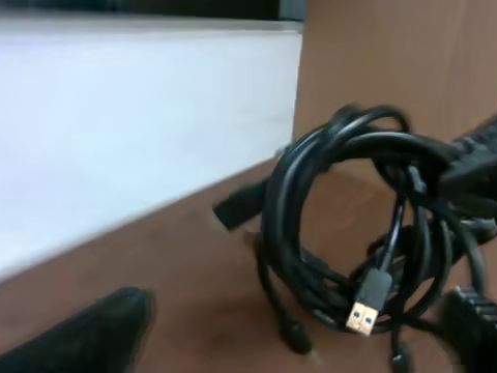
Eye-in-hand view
### Is the gold-tipped USB plug at column 362, row 310 left or right of the robot hand?
(A) left (B) right
B

### how far forward must the claw go to be level with the gold-tipped USB plug at column 362, row 310
(A) 4.2 centimeters (B) 2.1 centimeters
A

### How far is the gold-tipped USB plug at column 362, row 310 displaced vertically from the end effector's aim, in the end effector frame?
(A) up 4.6 centimeters (B) down 4.6 centimeters
B

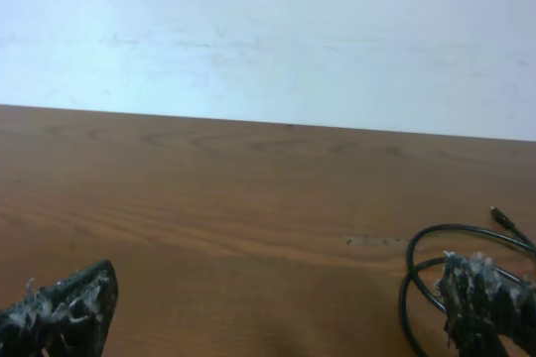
### Is the plug at column 494, row 210 left or right of the robot hand?
(A) right (B) left
A

### how far forward must the claw go to be level with the plug at column 494, row 210
(A) 37.4 centimeters (B) 25.7 centimeters
B

